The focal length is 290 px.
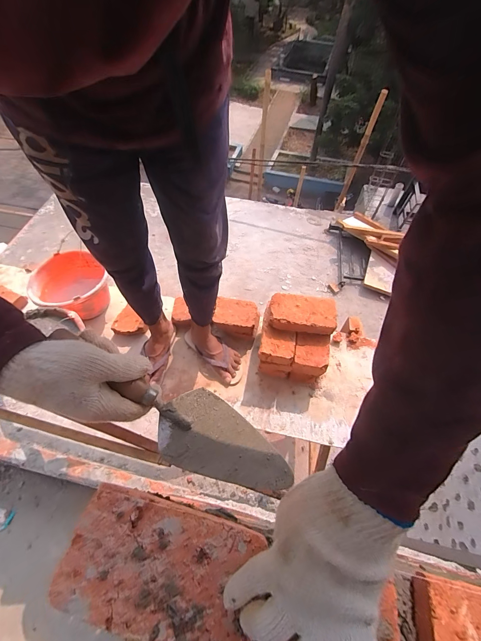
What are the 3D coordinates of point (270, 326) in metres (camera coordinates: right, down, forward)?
(0.092, 0.020, 0.872)

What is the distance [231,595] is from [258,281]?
104.01 inches

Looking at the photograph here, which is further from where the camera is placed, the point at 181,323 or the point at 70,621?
the point at 70,621

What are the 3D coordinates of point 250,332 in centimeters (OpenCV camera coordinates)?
(3.6, 4.2, 98.0)

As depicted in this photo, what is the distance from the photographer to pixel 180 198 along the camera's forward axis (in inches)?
21.13

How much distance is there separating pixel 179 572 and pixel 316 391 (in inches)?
28.93

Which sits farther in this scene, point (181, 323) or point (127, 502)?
point (181, 323)

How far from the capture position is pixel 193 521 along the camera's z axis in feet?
0.96

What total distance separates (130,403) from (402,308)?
0.895 ft

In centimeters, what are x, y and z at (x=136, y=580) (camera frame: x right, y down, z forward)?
(-9.8, 24.5, 27.0)

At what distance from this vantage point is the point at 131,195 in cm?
56.8

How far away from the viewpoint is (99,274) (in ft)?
3.63

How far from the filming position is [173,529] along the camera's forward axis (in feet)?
0.95

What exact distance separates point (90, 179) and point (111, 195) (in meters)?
0.05

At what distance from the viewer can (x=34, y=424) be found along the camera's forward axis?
3.879 ft

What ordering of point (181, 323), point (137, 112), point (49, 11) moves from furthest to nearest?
point (181, 323) → point (137, 112) → point (49, 11)

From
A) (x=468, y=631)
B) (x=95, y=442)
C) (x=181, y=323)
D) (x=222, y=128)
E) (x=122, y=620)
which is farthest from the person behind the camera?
(x=95, y=442)

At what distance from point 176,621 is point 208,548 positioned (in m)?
0.06

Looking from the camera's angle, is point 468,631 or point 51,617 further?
point 51,617

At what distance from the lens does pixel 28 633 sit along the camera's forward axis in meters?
1.45

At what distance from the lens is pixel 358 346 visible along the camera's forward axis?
1.02m

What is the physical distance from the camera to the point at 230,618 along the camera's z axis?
25.7cm

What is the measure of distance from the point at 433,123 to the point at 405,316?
4.65 inches
